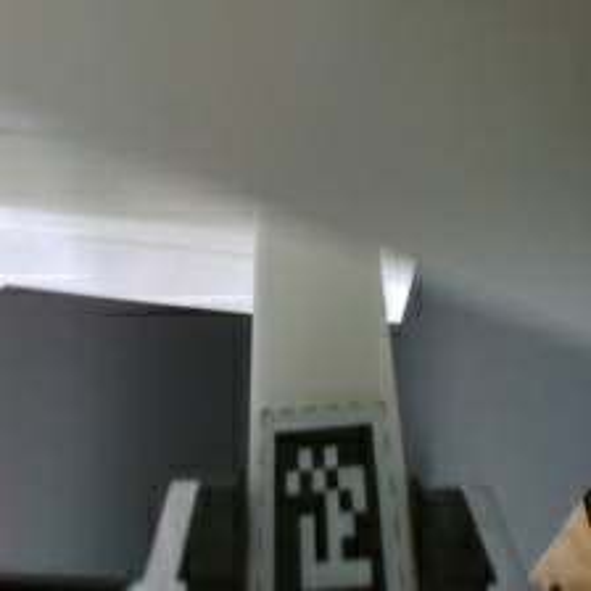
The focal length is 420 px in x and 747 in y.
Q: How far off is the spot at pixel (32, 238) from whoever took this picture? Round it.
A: 16 centimetres
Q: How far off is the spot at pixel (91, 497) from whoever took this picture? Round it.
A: 33 centimetres
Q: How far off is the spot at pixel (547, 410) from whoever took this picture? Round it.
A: 26 centimetres
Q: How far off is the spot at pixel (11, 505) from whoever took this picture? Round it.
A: 34 centimetres
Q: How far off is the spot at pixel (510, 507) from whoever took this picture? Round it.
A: 32 centimetres
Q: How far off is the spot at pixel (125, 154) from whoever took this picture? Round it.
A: 17 centimetres
